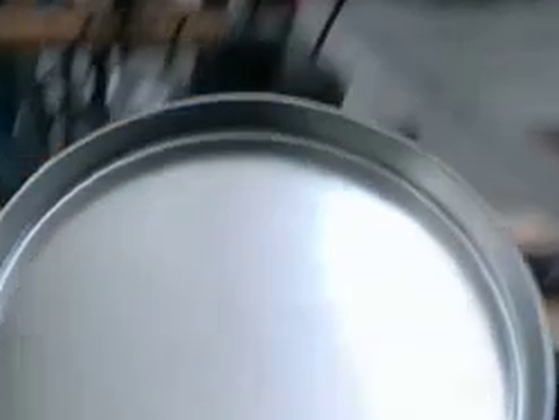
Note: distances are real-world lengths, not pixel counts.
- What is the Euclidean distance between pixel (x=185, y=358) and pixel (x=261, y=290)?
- 1.3 centimeters
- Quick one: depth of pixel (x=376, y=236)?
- 9.7 centimeters
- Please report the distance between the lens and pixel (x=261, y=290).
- 9.5 centimeters
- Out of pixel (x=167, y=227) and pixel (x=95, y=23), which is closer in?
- pixel (x=167, y=227)
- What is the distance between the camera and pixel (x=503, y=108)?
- 411.2 centimeters
